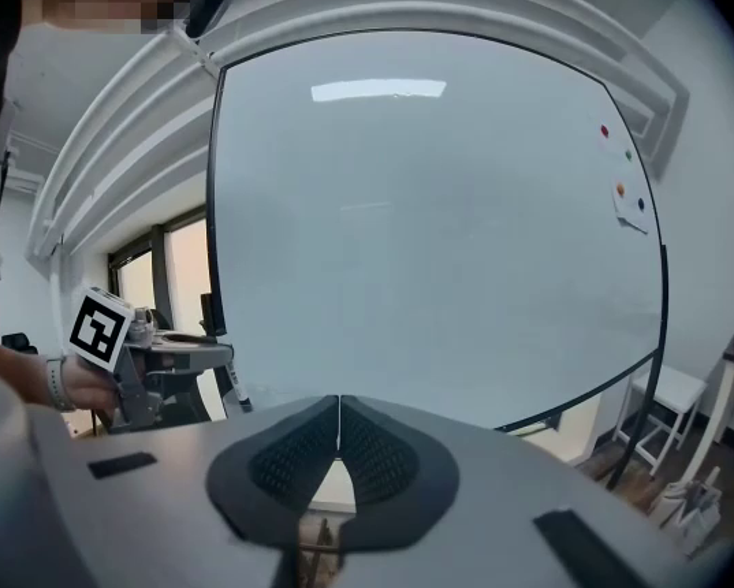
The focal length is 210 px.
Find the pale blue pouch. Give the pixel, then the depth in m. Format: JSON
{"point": null, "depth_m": null}

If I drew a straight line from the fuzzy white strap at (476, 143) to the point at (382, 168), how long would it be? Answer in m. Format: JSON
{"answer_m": null}

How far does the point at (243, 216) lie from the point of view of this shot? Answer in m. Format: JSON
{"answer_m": 0.301}

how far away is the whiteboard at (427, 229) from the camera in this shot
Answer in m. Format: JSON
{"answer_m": 0.307}

